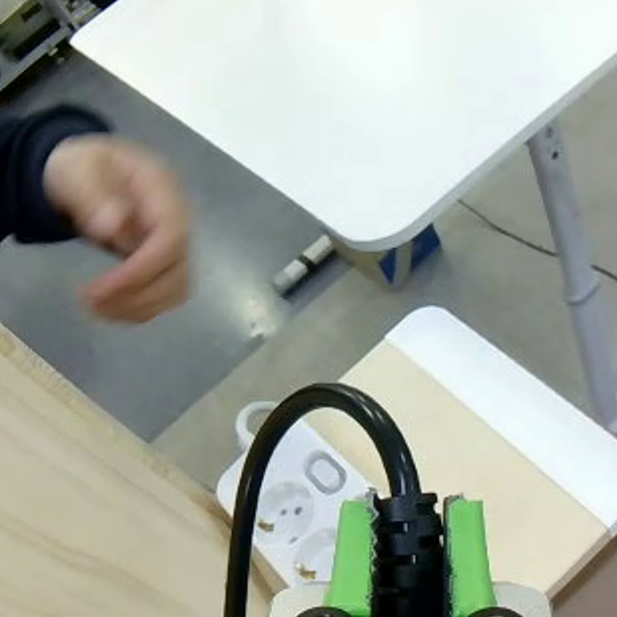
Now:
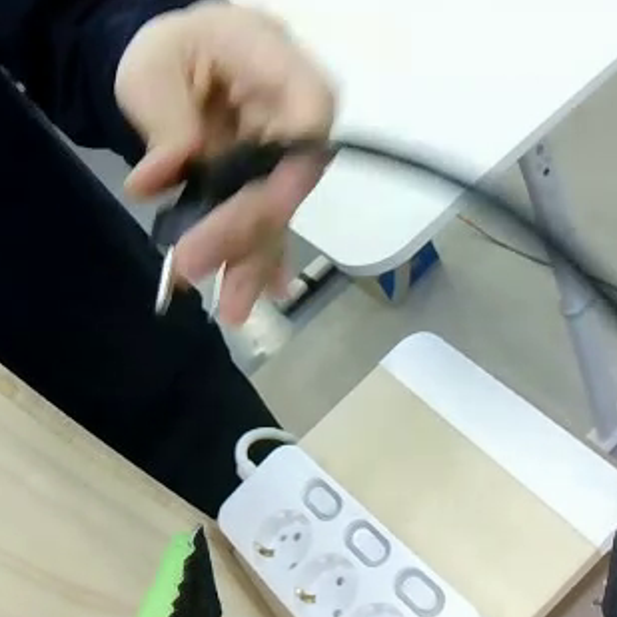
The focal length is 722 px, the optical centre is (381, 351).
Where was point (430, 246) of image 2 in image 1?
[431, 230]
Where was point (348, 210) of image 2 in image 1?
[352, 184]
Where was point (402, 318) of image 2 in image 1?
[403, 300]
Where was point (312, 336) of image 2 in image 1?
[310, 319]
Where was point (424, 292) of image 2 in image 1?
[425, 277]
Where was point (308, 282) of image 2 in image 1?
[307, 264]
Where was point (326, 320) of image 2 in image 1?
[325, 303]
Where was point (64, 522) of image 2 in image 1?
[59, 482]
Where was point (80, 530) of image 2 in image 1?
[75, 492]
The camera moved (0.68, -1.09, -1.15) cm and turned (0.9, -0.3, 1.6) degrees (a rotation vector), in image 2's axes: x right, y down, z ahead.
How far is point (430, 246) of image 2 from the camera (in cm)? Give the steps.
Match in image 1: (431, 230)
Lens distortion: small
With the camera's turn undone = (431, 230) rotated by (-0.9, 0.3, -1.6) degrees = (431, 240)
Disparity in y = 240 − 246 = -6 px, too small to triangulate
Depth by eye ≈ 192.9 cm
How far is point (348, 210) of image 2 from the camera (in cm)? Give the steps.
Match in image 1: (352, 184)
Lens distortion: small
With the camera's turn undone = (352, 184) rotated by (-0.9, 0.3, -1.6) degrees = (351, 197)
Disparity in y = 197 − 210 = -13 px
Pixels from centre = 197 − 351 = -154 px
Depth = (focal length × move down − pixels from centre × move ahead) ÷ disparity = (722 × (-1.09) − (-154) × (-1.15)) ÷ (-13) = (-786.98 − 177.1) ÷ (-13) = -964.08 ÷ (-13) = 74.2 cm
